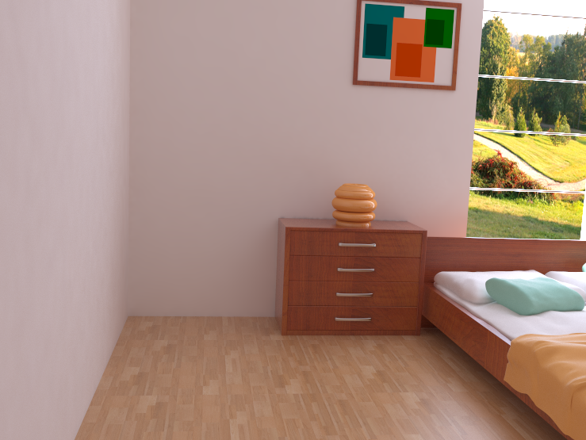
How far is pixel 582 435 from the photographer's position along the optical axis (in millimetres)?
2321

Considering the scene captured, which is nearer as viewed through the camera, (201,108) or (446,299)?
(446,299)

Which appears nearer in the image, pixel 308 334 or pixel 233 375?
pixel 233 375

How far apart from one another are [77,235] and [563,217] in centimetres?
529

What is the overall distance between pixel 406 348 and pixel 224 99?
5.83ft

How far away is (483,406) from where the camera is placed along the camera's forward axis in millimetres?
2997

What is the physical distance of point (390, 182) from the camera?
14.3 ft

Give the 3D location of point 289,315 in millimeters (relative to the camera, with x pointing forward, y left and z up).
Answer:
(3959, 17, -542)

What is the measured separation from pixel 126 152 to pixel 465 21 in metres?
2.17

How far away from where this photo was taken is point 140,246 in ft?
13.8

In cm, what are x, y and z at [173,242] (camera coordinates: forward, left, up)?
(424, 72, -14)

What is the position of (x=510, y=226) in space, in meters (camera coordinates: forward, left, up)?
(6.65, -2.08, -0.06)

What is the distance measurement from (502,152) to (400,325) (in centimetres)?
312

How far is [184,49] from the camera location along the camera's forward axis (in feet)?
13.5

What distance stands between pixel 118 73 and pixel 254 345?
1.57 m

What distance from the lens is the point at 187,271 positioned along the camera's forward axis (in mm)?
4270

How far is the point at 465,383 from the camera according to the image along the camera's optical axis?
3.28 meters

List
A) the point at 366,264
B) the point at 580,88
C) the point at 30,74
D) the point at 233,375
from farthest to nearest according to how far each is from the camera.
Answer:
the point at 580,88 → the point at 366,264 → the point at 233,375 → the point at 30,74

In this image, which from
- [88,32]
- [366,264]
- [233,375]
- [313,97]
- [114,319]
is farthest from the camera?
[313,97]

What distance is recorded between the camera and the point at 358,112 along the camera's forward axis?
4269 mm

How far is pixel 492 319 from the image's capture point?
10.8 ft

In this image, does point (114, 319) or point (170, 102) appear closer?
point (114, 319)

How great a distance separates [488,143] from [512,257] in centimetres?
254
